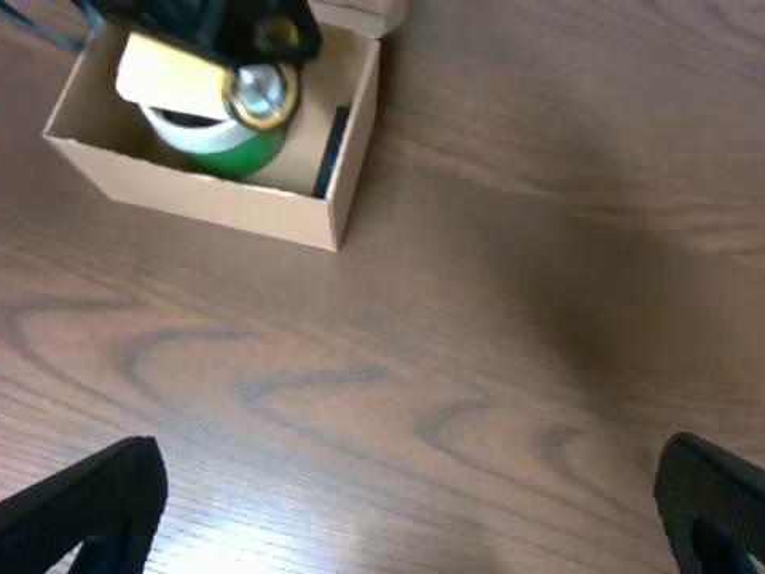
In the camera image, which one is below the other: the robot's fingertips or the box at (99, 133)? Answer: In the camera image, the robot's fingertips are below the box at (99, 133).
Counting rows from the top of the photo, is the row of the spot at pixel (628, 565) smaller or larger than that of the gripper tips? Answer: The row number is larger for the spot at pixel (628, 565).
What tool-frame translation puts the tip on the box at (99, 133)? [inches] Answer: 8.9 in to the left, 0.6 in up and 12.3 in forward, gripper frame.
